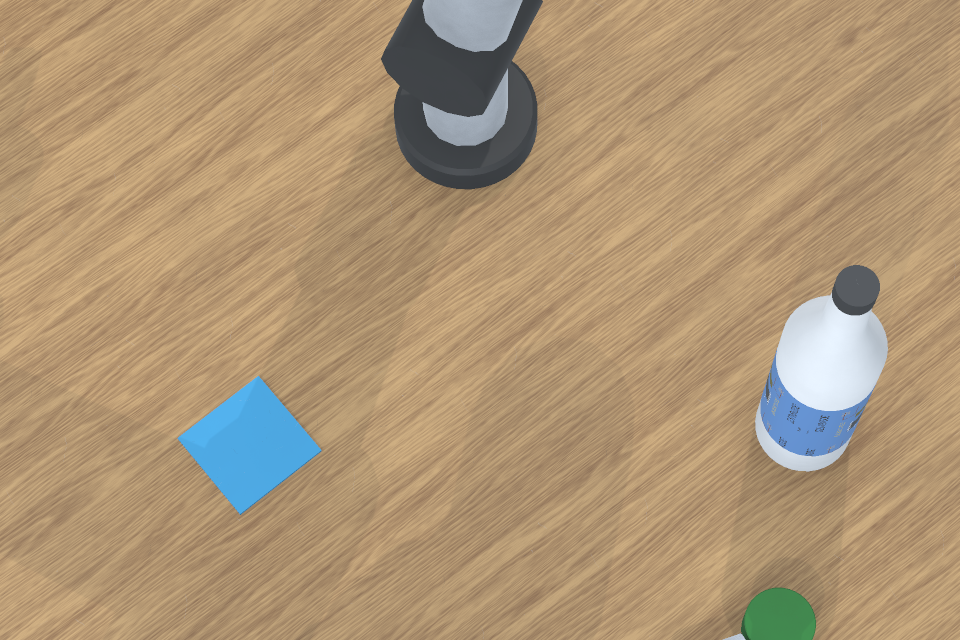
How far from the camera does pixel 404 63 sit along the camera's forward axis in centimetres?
170.7

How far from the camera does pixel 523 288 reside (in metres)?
1.835

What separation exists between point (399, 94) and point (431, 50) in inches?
7.49

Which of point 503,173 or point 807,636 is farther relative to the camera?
point 503,173

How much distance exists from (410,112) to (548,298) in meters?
0.191

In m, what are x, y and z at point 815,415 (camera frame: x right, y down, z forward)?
(0.245, 0.070, 1.650)

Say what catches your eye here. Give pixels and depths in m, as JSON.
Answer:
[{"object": "tile", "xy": [249, 445], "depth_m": 1.788}]

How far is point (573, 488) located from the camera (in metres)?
1.775

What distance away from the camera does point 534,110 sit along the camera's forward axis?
6.084ft

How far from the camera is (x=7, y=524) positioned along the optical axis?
177.0 centimetres

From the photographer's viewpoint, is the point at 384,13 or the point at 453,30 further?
the point at 384,13

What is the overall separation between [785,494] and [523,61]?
43.1 cm

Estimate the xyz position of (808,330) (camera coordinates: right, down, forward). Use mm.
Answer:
(230, 7, 1584)

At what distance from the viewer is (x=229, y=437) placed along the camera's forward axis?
1.790 meters

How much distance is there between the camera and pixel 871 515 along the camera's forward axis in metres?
1.764

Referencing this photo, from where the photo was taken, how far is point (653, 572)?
175.0 cm

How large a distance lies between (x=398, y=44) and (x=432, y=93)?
0.061 meters
